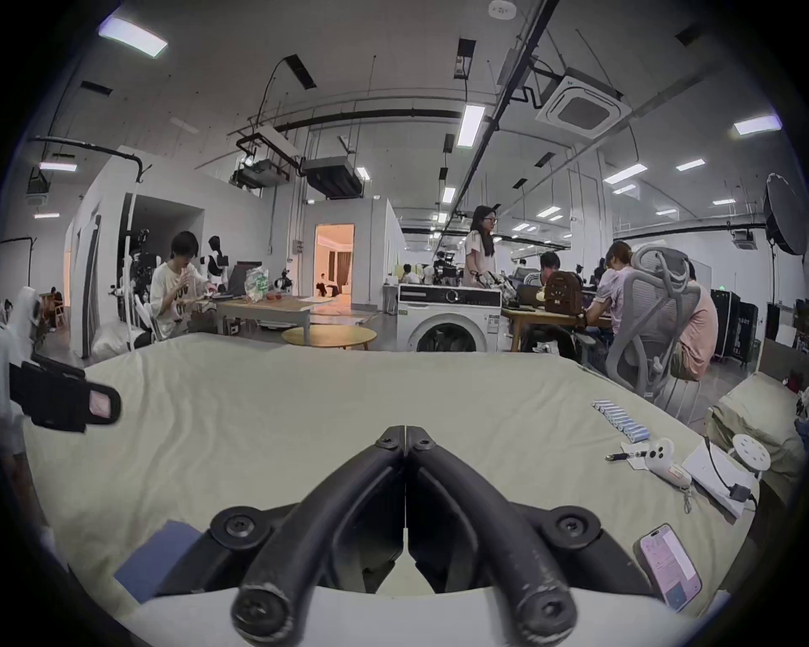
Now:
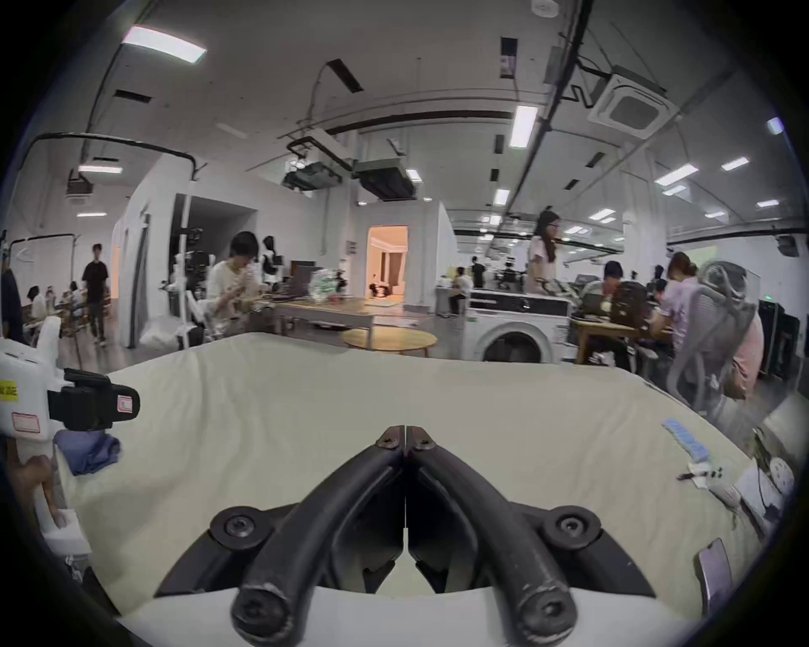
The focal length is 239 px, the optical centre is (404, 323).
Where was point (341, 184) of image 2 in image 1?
[289, 182]
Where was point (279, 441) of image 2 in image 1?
[204, 426]
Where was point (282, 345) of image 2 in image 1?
[225, 345]
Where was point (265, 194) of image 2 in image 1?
[212, 192]
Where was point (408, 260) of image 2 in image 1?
[355, 259]
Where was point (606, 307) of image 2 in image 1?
[540, 297]
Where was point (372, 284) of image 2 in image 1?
[320, 284]
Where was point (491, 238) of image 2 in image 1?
[439, 236]
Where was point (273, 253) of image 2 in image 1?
[219, 253]
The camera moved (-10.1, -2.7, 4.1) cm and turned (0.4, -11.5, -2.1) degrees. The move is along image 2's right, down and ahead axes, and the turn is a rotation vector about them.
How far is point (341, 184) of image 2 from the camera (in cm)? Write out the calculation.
Same point in image 1: (289, 182)
Lens distortion: too large to triangulate
Depth by eye ~ 549.8 cm
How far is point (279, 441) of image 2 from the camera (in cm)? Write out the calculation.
Same point in image 1: (204, 426)
Lens distortion: too large to triangulate
Depth by eye ~ 38.4 cm
